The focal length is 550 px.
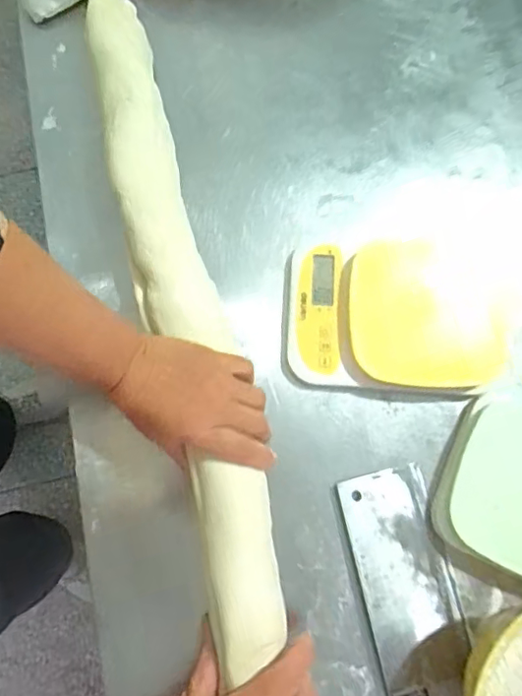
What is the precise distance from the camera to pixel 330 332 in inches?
20.86

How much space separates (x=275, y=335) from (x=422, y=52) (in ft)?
1.22

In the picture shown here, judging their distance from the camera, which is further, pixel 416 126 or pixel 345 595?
pixel 416 126

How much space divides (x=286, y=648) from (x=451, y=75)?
0.60 meters

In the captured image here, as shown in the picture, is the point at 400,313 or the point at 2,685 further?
the point at 2,685

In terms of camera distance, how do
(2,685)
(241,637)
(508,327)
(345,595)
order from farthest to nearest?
(2,685) → (508,327) → (345,595) → (241,637)

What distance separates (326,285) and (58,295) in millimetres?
263

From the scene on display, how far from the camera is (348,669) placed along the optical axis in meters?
0.49

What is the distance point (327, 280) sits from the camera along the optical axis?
541 mm

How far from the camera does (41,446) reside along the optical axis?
4.025 feet

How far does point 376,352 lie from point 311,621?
245 mm

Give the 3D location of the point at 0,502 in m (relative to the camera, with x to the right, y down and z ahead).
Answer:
(-0.590, 0.345, 1.232)

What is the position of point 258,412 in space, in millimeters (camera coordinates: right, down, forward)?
(-4, 54, 478)

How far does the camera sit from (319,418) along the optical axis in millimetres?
528

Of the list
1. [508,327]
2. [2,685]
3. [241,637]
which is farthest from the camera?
[2,685]

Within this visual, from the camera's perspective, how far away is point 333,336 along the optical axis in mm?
530

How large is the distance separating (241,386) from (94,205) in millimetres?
272

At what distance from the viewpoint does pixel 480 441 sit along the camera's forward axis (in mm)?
557

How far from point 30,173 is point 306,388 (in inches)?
44.49

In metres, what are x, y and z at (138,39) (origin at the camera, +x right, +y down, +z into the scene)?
(-0.129, -0.322, 0.554)

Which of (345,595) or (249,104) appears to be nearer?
(345,595)

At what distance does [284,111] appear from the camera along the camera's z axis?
1.934 ft

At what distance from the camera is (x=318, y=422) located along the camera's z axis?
1.728 feet
